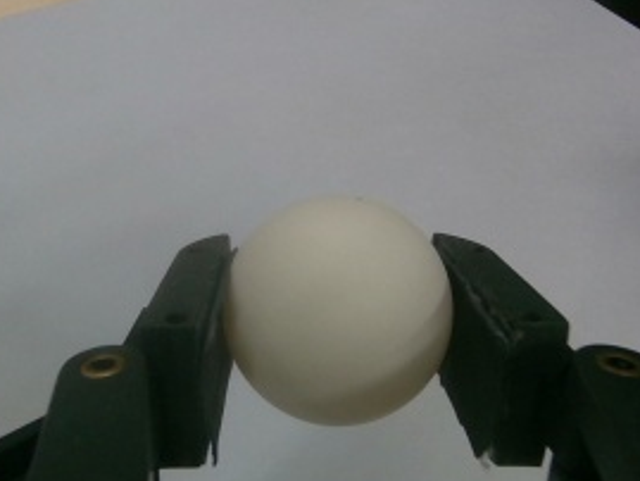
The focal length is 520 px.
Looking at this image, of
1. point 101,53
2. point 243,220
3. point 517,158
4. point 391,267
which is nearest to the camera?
point 391,267

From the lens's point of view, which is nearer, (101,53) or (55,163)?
(55,163)

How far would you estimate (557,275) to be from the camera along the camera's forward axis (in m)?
0.29

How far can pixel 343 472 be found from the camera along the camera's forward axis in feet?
0.67

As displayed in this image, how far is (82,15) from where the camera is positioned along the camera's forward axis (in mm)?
316

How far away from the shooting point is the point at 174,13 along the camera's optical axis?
34.1 cm

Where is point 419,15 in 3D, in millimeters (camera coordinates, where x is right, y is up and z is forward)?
(77, 175, 410)

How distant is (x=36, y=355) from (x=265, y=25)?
0.26 meters

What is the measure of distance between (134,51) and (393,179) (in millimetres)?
176

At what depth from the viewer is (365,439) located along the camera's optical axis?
0.703 feet

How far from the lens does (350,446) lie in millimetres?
211

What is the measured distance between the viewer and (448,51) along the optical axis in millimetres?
390

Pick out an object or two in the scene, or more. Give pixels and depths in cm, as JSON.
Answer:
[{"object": "cream-white ball", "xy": [339, 308], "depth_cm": 6.6}]

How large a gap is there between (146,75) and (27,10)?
0.09m

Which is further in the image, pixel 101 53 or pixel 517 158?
pixel 517 158

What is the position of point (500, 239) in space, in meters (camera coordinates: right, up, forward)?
(0.100, 0.001, 0.297)

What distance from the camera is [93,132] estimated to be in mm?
268

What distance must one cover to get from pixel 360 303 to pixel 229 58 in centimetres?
29.7
